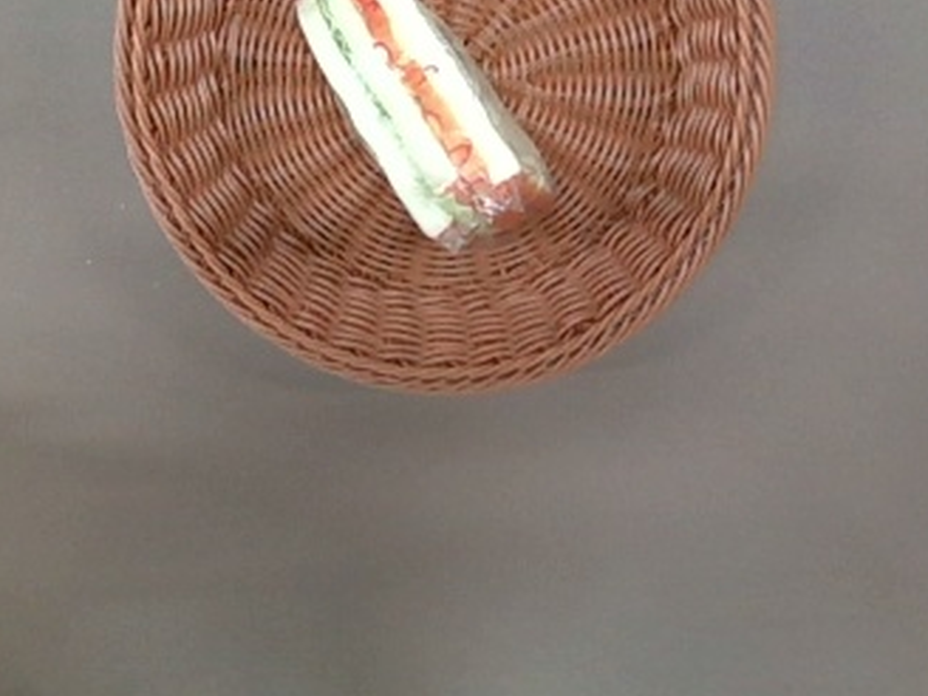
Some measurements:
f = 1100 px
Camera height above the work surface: 56 cm
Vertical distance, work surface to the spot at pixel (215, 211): 4 cm
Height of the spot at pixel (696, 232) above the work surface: 6 cm
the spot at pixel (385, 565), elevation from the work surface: 0 cm
